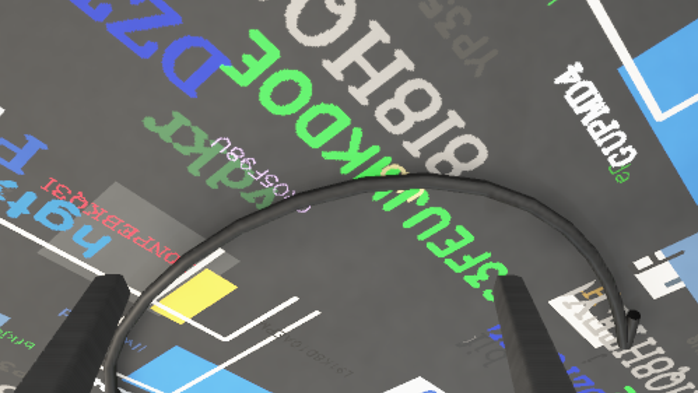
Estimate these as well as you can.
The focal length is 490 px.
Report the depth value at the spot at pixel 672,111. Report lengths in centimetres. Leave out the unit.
11.7
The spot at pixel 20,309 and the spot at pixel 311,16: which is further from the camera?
spot at pixel 20,309
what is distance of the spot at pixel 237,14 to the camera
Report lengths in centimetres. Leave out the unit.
10.5
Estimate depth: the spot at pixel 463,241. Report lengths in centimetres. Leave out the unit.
14.9
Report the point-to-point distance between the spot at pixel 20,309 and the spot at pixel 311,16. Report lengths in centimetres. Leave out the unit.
14.4
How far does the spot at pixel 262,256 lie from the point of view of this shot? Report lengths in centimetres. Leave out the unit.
15.5
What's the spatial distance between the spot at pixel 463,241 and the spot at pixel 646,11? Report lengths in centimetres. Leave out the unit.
7.7
